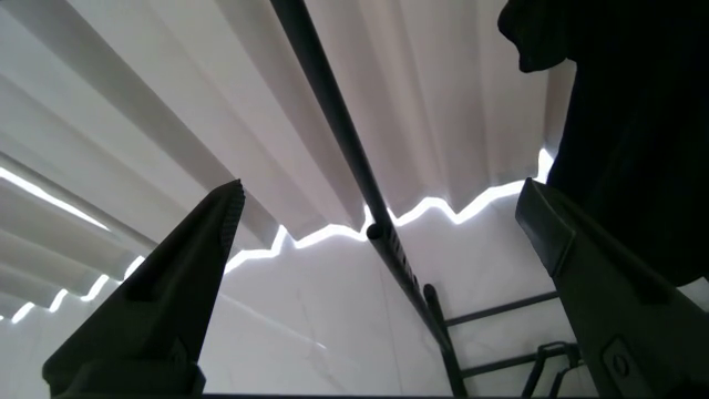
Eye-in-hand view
greater camera distance (the spot at [423, 40], the spot at [568, 348]):
the spot at [568, 348]
greater camera distance (the spot at [267, 294], the spot at [510, 73]):
the spot at [267, 294]
greater camera distance (the spot at [18, 85], the spot at [22, 315]):
the spot at [22, 315]
the spot at [73, 294] distance from lens:
145.3cm
